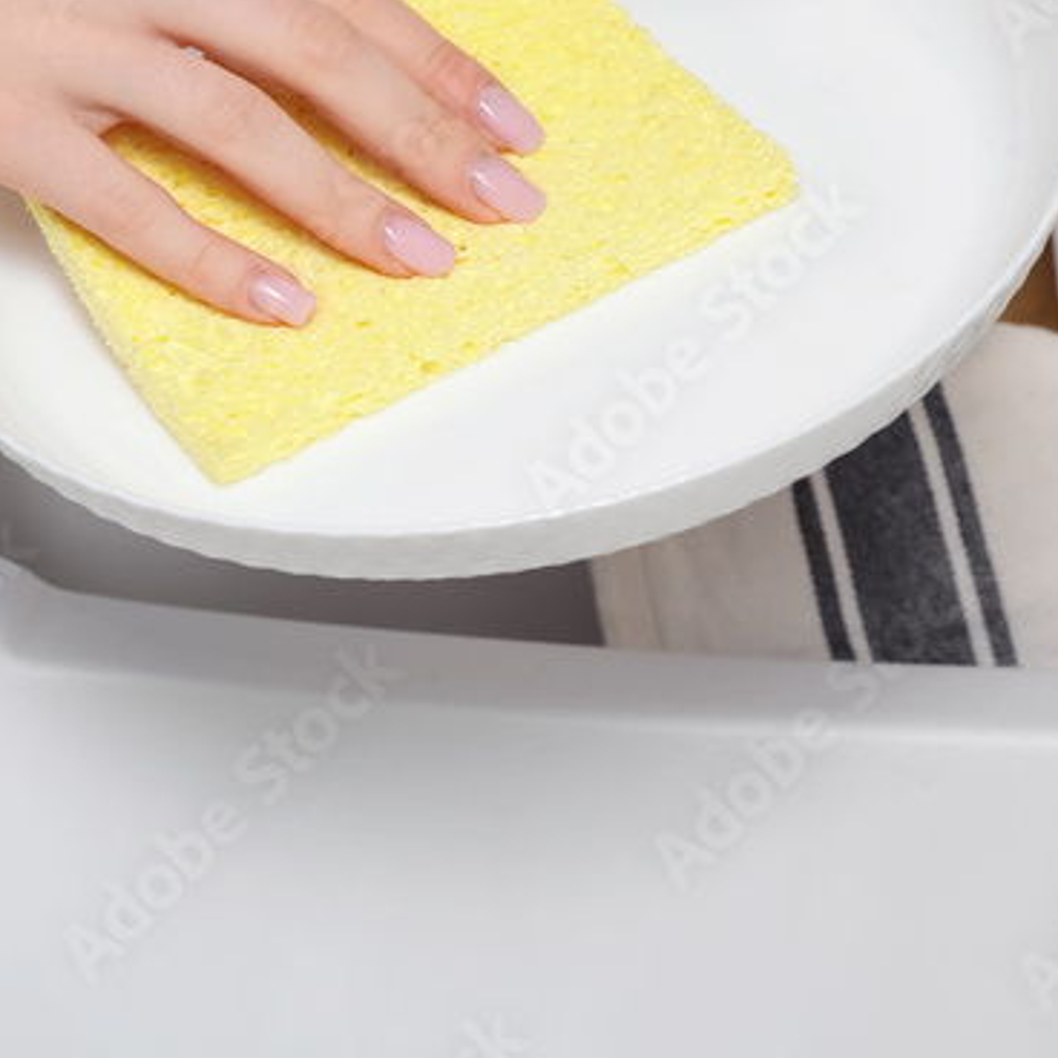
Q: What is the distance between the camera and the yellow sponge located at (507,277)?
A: 35.6 inches.
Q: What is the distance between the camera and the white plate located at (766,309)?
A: 35.7 inches.
